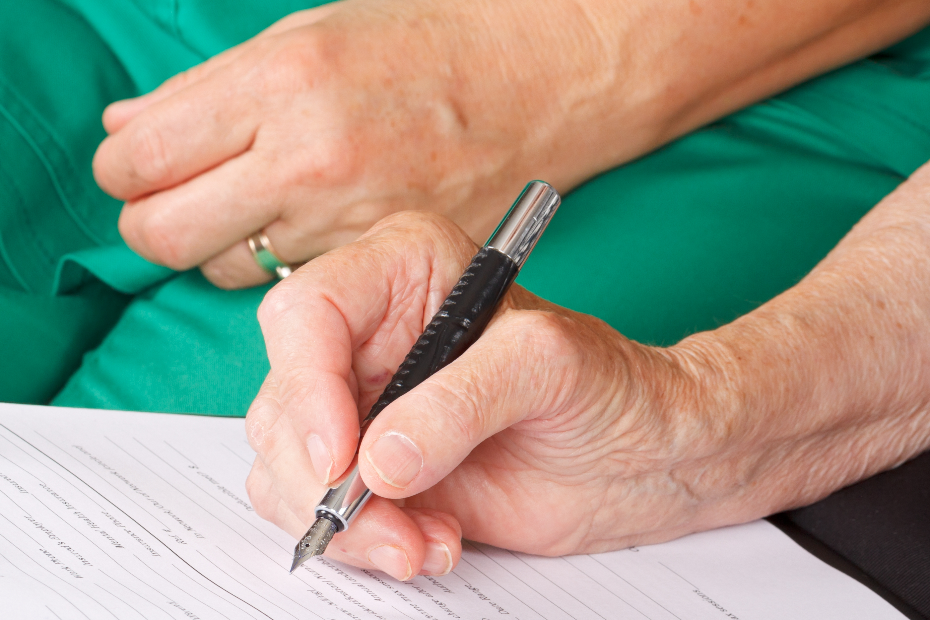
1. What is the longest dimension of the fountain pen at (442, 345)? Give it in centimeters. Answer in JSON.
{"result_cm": 12.5}
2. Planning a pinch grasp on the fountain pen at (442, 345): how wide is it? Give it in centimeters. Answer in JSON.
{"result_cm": 1.2}
